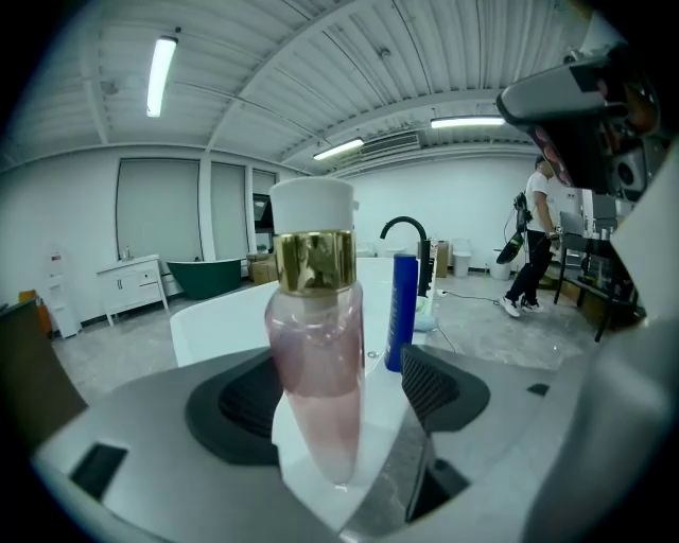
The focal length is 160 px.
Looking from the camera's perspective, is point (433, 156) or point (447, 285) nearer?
point (447, 285)

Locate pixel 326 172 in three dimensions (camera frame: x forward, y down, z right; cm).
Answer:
(426.4, -287.5, -50.0)

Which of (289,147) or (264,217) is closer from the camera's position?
(289,147)

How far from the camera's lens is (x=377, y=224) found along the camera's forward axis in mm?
3965

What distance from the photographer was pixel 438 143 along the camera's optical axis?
2748mm

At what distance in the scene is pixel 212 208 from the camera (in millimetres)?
2479

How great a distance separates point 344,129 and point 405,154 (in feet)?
4.645

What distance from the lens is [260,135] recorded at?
2265 millimetres

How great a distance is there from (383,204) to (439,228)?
146.4cm

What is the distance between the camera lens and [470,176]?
255.5 cm

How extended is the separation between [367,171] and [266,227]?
9.611ft

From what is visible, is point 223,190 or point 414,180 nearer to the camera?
point 223,190

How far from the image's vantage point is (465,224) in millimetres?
2870

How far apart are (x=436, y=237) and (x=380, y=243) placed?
137.8cm

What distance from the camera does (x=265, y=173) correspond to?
330.7cm

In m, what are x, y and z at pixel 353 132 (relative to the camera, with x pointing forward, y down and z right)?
(2.507, -2.651, 0.202)

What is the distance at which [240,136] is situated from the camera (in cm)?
212.6

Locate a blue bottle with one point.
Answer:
[401,309]
